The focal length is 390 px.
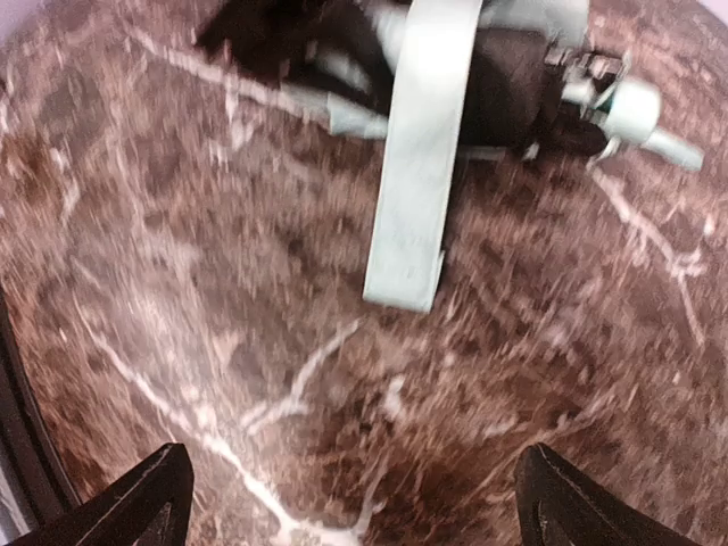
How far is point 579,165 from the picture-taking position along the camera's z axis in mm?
186

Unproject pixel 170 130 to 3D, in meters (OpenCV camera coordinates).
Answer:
(-0.115, -0.090, 0.214)

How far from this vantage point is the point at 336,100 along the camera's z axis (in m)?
0.170

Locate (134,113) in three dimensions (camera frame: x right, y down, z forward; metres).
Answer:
(-0.150, -0.111, 0.224)

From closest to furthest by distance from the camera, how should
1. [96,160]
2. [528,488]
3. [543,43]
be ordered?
[528,488], [543,43], [96,160]

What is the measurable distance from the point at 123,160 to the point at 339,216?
0.486 feet

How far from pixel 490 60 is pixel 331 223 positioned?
4.08 inches

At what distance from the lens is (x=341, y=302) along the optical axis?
173mm

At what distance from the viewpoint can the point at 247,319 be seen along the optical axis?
0.570 feet

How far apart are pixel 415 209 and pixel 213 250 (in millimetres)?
100

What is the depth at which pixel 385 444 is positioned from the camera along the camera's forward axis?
0.500ft

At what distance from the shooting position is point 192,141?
0.209 m

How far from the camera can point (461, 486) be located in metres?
0.144

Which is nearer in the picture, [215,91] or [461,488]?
[461,488]

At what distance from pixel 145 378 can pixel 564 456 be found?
0.200 meters

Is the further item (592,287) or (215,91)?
(215,91)

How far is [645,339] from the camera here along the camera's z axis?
0.154 metres
